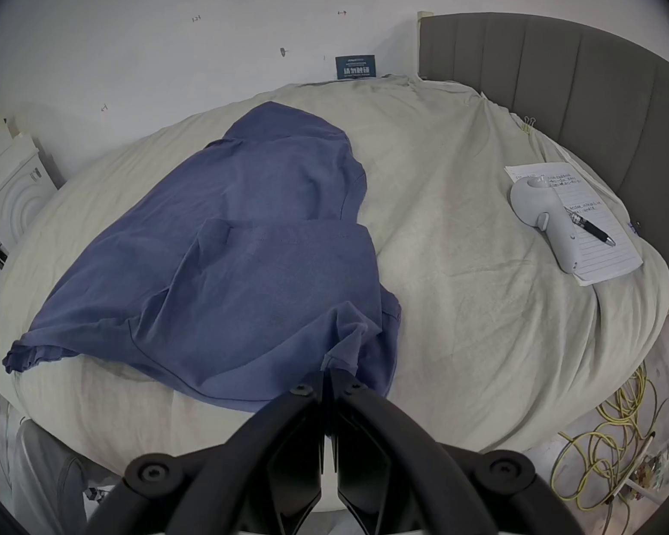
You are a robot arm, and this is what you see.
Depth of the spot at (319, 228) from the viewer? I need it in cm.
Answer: 23.3 cm.
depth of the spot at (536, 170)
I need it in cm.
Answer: 27.3 cm.
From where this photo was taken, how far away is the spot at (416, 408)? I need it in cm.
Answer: 14.0 cm.
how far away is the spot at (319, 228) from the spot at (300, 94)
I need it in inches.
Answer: 27.5 in.
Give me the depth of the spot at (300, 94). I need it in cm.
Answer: 67.3 cm.
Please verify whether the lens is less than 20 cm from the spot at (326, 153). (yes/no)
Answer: No.
